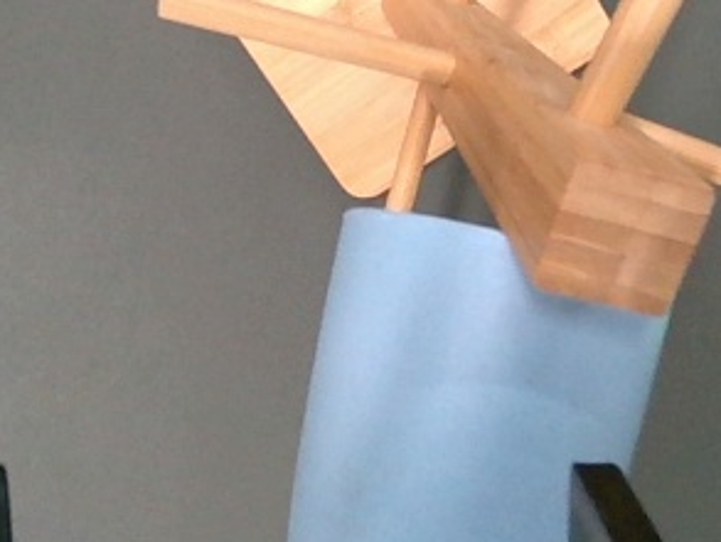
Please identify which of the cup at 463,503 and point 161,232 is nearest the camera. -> cup at 463,503
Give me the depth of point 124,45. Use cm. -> 47.4
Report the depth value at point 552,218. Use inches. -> 6.3
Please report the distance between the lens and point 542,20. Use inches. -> 18.5
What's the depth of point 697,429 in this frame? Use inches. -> 22.9
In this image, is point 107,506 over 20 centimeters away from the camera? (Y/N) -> Y
